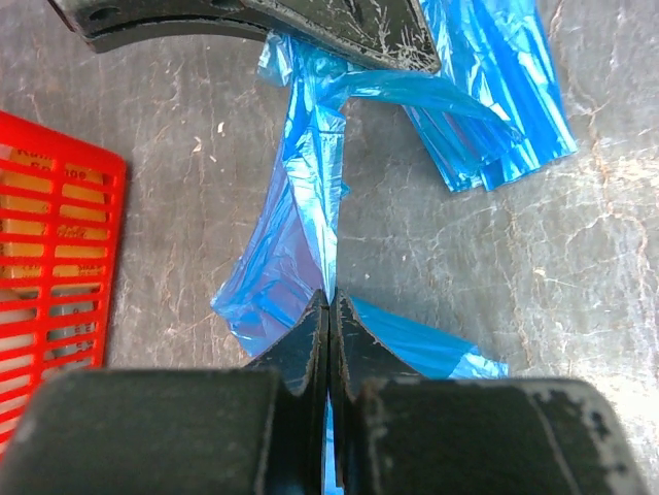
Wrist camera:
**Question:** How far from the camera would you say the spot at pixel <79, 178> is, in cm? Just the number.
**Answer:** 28.9

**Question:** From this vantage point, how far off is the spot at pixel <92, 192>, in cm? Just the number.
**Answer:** 30.3

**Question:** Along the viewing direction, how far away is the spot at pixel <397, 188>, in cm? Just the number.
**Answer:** 24.3

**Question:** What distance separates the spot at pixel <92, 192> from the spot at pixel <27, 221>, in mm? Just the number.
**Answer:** 54

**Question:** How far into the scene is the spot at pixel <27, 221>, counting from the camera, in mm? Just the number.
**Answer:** 258

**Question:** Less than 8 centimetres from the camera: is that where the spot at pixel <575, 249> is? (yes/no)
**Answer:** no

